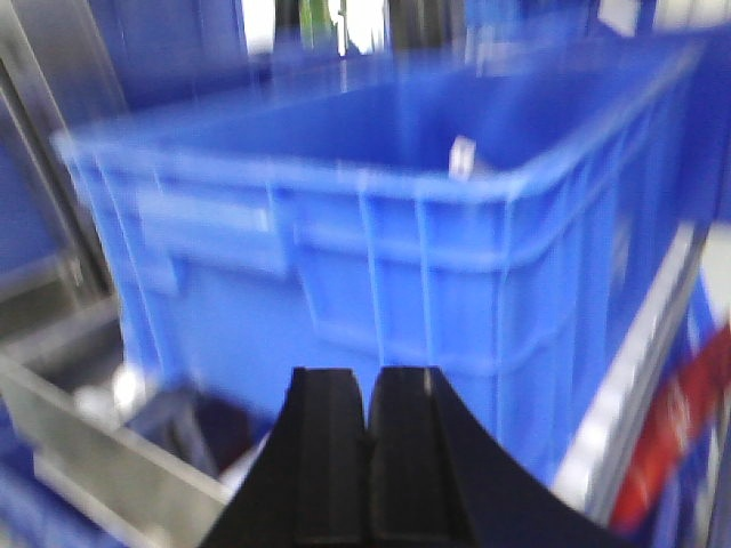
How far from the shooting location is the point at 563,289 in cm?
27.5

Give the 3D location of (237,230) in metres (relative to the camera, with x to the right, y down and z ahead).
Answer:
(-0.061, -0.011, 0.280)

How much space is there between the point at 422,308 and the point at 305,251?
0.204 feet

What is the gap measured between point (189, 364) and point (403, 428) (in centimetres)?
31.6

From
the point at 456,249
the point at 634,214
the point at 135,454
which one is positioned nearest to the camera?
the point at 456,249

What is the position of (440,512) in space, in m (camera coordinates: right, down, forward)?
(0.011, 0.035, 0.077)

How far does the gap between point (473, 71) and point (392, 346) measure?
1.463 feet

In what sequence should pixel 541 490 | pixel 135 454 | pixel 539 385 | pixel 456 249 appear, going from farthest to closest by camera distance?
1. pixel 135 454
2. pixel 539 385
3. pixel 456 249
4. pixel 541 490

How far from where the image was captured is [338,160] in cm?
58.5

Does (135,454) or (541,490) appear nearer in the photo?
(541,490)

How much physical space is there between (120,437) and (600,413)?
289 mm

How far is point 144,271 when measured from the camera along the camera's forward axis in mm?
358

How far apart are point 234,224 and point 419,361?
0.369 feet

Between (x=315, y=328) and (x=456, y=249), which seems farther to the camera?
(x=315, y=328)

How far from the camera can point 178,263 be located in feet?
1.105

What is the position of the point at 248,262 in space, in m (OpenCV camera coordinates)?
(-0.056, 0.005, 0.282)

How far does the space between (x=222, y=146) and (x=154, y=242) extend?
0.418 ft

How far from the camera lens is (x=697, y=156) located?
0.545 m

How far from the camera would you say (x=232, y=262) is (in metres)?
0.295

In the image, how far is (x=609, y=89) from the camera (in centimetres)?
55.0

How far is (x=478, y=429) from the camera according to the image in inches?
3.51

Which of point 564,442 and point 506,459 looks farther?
point 564,442

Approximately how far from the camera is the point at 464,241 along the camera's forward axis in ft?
0.703
